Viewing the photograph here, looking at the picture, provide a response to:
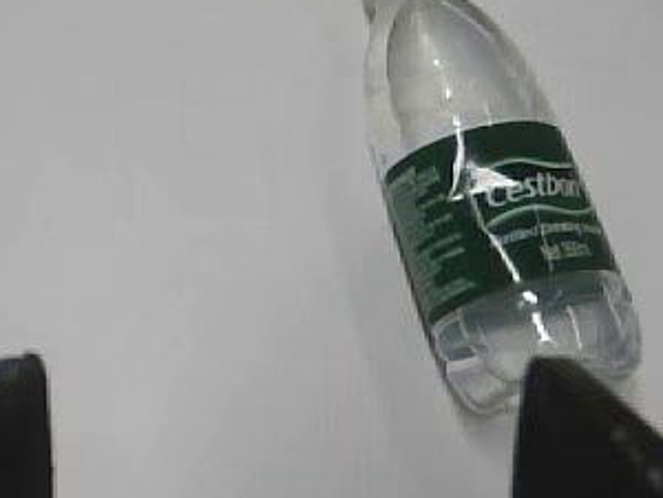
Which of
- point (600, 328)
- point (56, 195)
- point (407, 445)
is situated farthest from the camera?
point (56, 195)

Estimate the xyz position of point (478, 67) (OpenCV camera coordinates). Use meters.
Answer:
(0.049, -0.061, 0.364)

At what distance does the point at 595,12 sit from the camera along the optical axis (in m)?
0.43

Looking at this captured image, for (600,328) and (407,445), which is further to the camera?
(407,445)

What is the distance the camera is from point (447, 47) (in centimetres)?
36.9

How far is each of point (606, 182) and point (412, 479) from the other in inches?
5.11

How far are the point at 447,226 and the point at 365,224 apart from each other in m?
0.05

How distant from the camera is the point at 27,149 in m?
0.40

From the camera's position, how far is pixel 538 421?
112 millimetres

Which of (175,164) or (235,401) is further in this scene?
(175,164)

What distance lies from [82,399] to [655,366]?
18.9cm

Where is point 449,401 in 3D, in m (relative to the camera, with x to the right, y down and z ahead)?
(0.038, 0.049, 0.366)

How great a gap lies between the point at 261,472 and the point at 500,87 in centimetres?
14.7

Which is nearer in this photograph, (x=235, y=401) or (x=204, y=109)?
(x=235, y=401)

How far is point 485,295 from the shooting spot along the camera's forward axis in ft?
1.08

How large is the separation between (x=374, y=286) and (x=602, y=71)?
4.96 inches

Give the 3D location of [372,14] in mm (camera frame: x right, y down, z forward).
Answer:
(16, -91, 419)

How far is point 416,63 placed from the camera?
1.212 ft

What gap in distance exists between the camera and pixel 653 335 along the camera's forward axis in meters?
0.38

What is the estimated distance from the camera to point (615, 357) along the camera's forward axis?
335 mm

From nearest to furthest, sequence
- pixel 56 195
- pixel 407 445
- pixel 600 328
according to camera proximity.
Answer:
pixel 600 328 < pixel 407 445 < pixel 56 195

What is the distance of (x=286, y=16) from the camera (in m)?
0.43

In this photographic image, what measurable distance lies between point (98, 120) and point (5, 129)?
0.115ft
